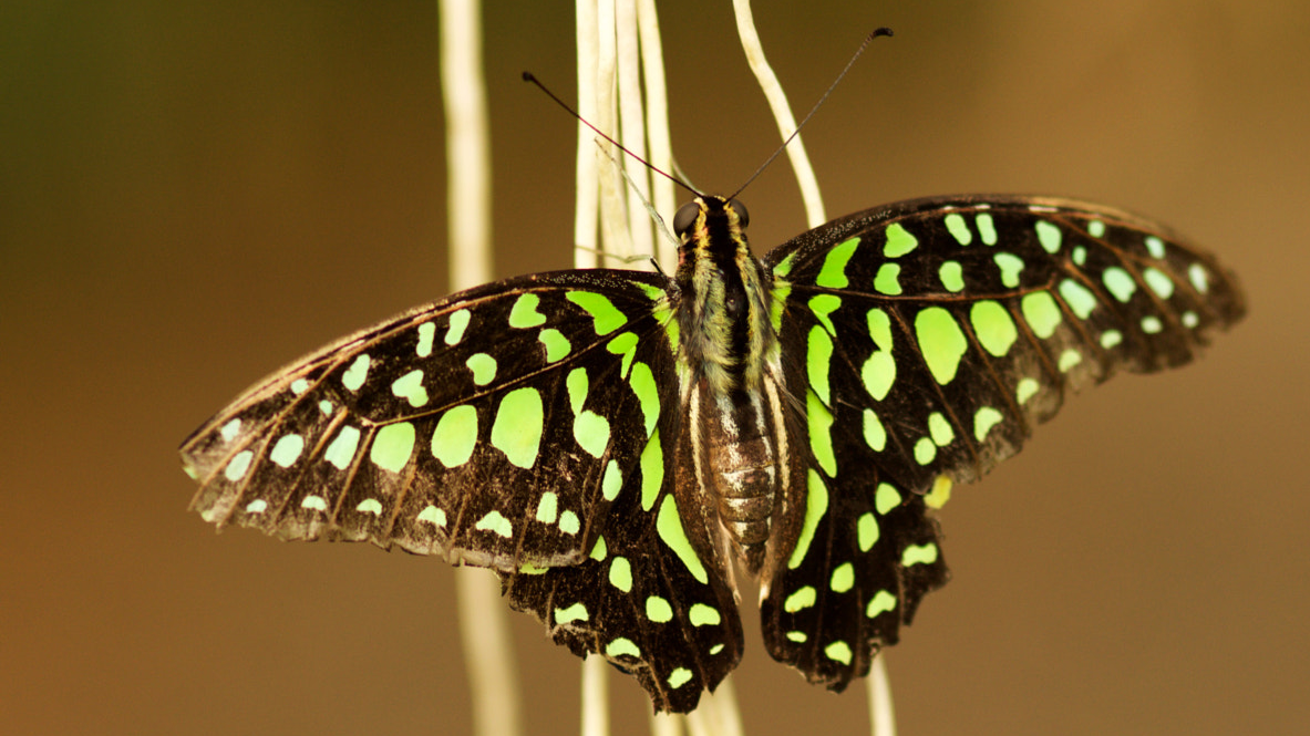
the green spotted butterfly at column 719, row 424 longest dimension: 90 mm
